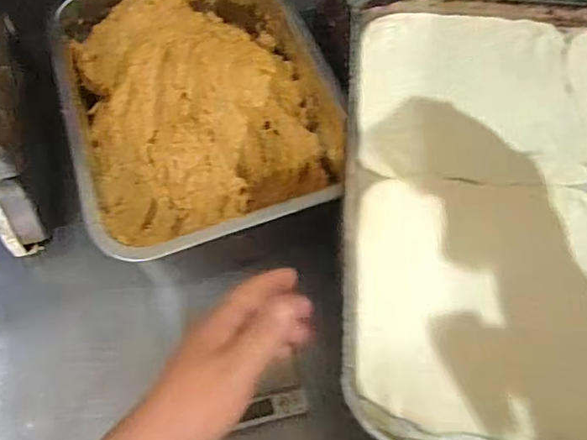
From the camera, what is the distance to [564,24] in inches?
20.87

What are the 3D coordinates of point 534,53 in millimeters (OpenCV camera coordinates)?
(222, -159, 505)

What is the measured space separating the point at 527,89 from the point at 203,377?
0.380 meters

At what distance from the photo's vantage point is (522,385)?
1.264ft

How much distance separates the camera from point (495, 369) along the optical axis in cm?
38.9

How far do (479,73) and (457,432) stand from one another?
0.302 meters

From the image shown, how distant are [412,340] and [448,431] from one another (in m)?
0.058

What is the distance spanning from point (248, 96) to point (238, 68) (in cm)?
4.6

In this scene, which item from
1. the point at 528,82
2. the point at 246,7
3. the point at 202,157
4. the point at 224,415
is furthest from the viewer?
the point at 246,7

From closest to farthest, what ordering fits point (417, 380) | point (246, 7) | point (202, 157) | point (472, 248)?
point (417, 380), point (472, 248), point (202, 157), point (246, 7)

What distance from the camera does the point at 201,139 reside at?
0.542m

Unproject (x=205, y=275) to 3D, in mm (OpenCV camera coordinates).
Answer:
(-105, 62, 606)

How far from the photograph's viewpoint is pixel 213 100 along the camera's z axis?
1.848ft

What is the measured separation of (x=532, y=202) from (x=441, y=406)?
0.178 metres

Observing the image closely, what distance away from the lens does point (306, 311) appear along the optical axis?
0.390 meters

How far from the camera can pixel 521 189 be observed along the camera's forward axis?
446mm

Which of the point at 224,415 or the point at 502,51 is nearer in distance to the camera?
the point at 224,415

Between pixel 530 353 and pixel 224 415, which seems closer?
pixel 224 415

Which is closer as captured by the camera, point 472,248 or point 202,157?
point 472,248

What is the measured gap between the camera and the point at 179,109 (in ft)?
1.868

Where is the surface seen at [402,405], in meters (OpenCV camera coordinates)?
(0.069, 0.120, 0.376)

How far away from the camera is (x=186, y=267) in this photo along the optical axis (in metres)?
0.588

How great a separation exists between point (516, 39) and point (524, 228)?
0.646 ft
